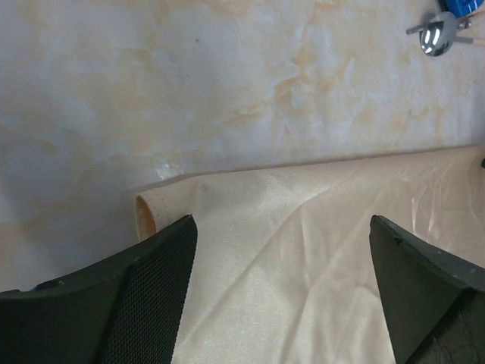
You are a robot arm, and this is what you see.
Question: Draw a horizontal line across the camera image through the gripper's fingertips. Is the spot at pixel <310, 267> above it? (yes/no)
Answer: no

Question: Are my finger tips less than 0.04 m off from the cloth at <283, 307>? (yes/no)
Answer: no

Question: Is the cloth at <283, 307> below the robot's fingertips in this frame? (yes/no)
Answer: yes

